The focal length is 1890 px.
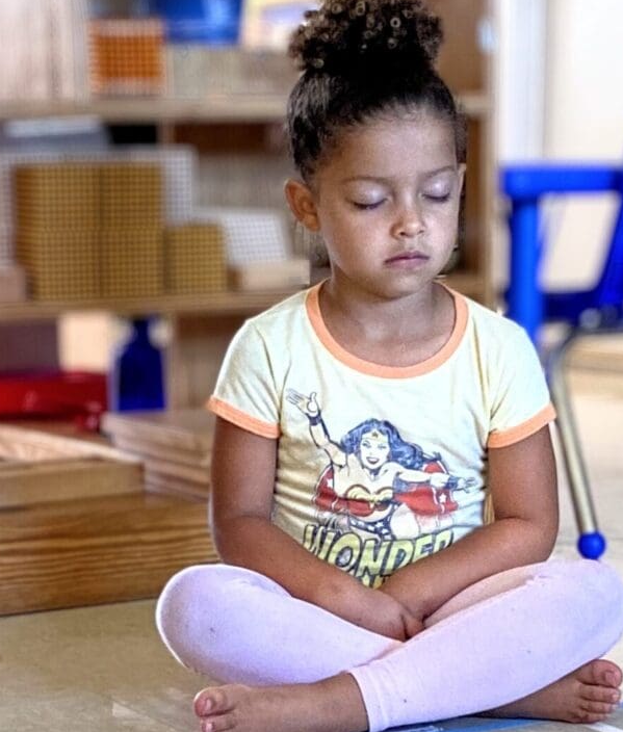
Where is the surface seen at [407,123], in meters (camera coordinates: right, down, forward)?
(0.09, -0.23, 1.82)

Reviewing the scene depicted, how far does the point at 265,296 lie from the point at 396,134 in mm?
1816

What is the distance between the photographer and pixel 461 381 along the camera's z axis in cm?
191

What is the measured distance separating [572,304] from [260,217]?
0.92 m

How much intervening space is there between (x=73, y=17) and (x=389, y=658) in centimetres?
189

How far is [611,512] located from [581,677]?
122 cm

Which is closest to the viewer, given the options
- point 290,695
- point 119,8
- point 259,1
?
point 290,695

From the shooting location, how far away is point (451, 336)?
1.93 metres

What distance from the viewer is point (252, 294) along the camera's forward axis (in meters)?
3.60

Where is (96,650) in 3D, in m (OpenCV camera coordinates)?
(-0.24, 0.32, 2.15)

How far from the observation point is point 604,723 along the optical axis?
182 cm

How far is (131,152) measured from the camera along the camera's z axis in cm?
362

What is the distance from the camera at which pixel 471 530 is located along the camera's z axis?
1916 mm

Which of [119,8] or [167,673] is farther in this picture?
[119,8]

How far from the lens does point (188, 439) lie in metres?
2.64

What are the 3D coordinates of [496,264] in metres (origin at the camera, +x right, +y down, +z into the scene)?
(0.57, -0.31, 5.79)

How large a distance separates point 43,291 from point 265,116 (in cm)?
57

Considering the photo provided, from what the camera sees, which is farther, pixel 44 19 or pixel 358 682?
pixel 44 19

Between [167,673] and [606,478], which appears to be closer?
[167,673]

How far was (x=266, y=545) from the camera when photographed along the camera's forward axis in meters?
1.85

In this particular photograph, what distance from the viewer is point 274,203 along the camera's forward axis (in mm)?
4070

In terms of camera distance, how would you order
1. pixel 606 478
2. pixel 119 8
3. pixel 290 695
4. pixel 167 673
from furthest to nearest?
pixel 119 8 → pixel 606 478 → pixel 167 673 → pixel 290 695

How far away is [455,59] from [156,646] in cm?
192
